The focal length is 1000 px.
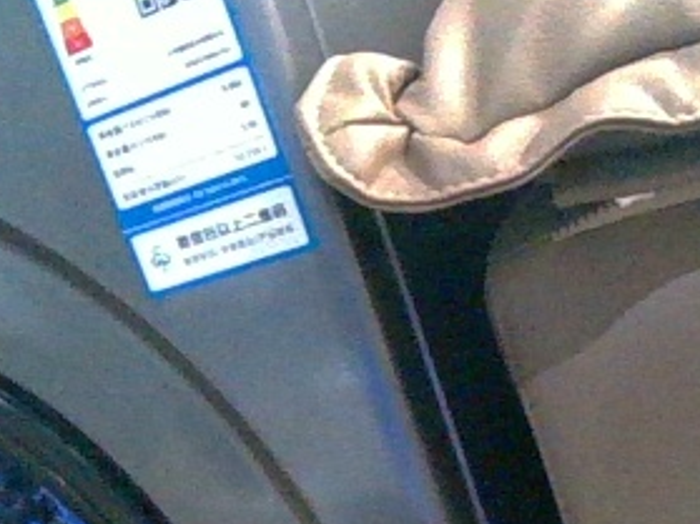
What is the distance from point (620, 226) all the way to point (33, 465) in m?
0.231

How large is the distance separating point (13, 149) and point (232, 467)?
12.5cm

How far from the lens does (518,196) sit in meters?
0.318

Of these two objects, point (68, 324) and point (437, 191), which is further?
point (68, 324)

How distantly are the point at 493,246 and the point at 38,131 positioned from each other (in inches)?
5.86

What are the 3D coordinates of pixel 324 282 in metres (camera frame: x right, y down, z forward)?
(-0.007, 0.007, 0.311)

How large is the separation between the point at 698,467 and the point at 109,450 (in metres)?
0.202

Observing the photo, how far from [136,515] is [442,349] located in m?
0.130

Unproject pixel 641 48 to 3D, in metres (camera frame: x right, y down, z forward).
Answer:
(0.079, -0.058, 0.273)

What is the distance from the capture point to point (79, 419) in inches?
14.12

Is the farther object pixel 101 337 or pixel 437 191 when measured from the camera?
pixel 101 337

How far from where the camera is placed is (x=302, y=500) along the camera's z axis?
0.335 metres

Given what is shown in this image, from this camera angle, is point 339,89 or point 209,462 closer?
point 339,89

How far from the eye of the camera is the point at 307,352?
0.319 m

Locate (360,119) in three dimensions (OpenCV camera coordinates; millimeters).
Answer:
(3, -39, 288)

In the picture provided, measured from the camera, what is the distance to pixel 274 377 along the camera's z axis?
32.4 centimetres

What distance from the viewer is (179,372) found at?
0.338 metres

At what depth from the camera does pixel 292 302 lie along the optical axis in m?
0.316

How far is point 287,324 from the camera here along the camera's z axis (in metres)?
0.319

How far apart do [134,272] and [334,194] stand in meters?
0.075

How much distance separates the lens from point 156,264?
33.0 cm
